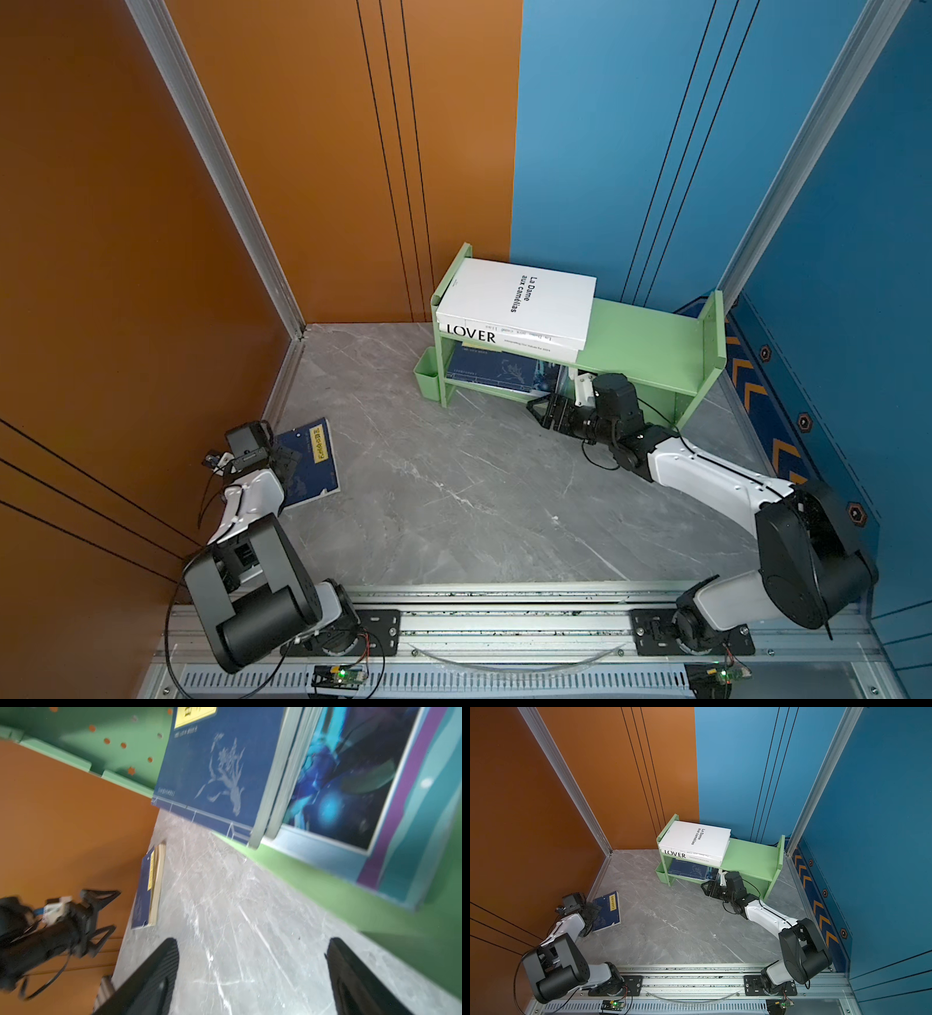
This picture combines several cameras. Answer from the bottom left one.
Q1. Determine the vertical component, in the gripper camera image, of the teal magazine at (361, 764)'s offset from the gripper's pointing line. Give it in centimetres. Number only. Use signs: + is down.
A1. -6.9

Q2. How should I move, left or right, to get my gripper in line with the teal magazine at (361, 764)?
A2. right

Q3. How far should I advance the hand so its fingertips are level with the teal magazine at (361, 764), in centimetres? Number only.
A3. 4.5

